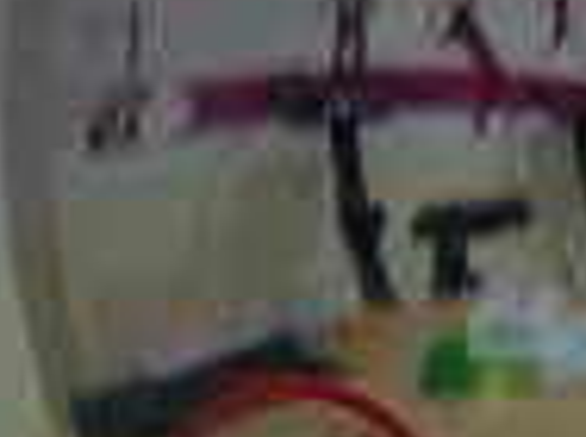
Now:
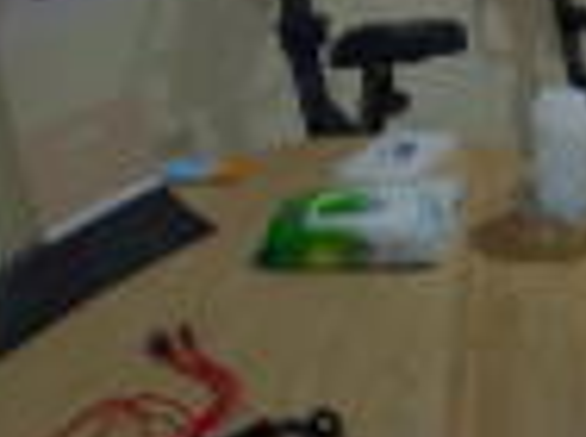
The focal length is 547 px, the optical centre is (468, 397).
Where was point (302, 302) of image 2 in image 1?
[488, 419]
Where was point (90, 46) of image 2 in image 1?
[145, 218]
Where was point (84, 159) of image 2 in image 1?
[152, 326]
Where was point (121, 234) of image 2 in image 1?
[245, 370]
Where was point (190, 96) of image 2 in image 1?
[246, 285]
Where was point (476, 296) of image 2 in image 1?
out of view
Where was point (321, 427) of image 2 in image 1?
out of view
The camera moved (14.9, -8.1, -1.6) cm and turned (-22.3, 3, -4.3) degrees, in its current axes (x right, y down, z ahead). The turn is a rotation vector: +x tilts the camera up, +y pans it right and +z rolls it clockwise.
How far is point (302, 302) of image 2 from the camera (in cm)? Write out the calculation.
Match in image 1: (488, 419)
Lens distortion: too large to triangulate
Depth by eye: about 47.5 cm
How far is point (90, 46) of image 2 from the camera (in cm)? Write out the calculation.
Match in image 1: (145, 218)
Lens distortion: too large to triangulate
Depth by eye: about 123.8 cm
